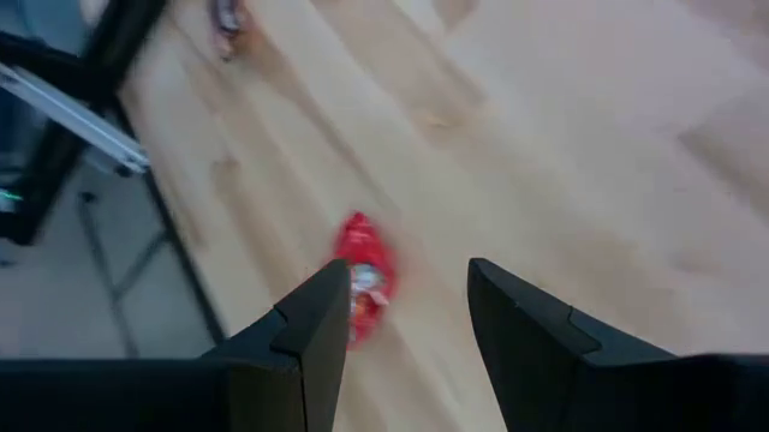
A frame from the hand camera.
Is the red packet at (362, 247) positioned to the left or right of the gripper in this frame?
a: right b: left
b

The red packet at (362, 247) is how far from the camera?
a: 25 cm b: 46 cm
a

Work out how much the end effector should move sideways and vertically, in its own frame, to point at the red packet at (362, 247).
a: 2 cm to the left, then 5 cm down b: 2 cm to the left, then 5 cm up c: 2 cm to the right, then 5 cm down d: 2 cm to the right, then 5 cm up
a

